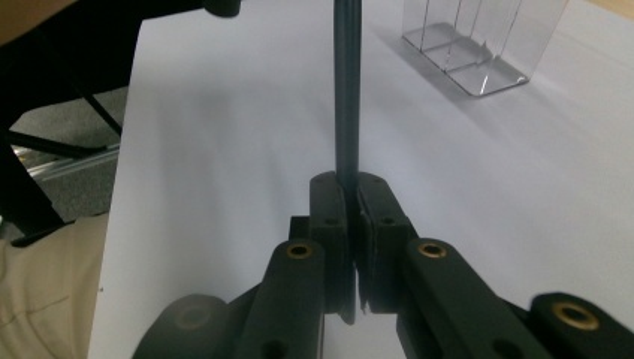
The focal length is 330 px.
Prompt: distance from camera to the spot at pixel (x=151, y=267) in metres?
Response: 0.201m

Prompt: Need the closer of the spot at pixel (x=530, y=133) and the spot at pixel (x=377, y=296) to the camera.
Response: the spot at pixel (x=377, y=296)

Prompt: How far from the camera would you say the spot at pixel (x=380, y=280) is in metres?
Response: 0.075m

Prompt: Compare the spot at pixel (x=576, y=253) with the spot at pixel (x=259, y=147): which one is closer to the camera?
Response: the spot at pixel (x=576, y=253)

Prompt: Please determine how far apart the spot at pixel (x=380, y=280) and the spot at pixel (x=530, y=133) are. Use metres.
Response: 0.223m

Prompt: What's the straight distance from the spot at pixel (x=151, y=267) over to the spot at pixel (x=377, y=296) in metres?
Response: 0.172m

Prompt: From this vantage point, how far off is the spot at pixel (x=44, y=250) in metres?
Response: 0.314m

